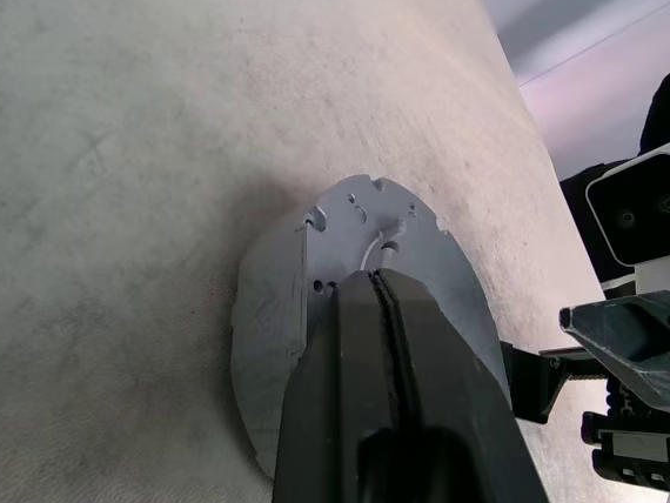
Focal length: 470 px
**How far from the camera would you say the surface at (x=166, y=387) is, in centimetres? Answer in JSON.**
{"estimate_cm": 10.4}

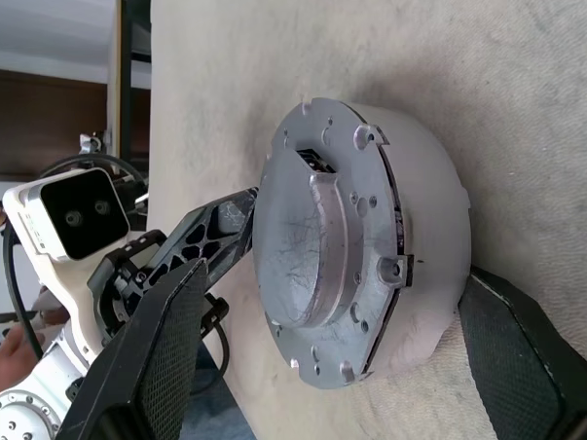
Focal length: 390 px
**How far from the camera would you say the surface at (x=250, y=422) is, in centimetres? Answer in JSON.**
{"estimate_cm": 26.9}

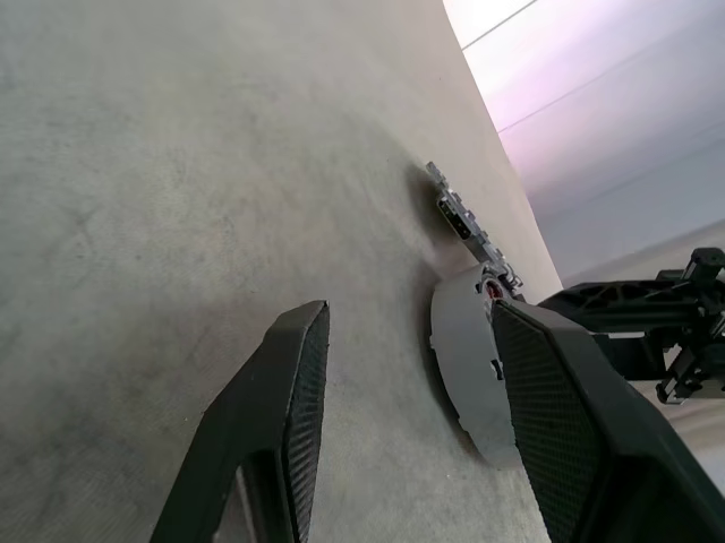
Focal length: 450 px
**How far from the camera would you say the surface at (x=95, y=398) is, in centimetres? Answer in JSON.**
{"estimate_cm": 7.5}

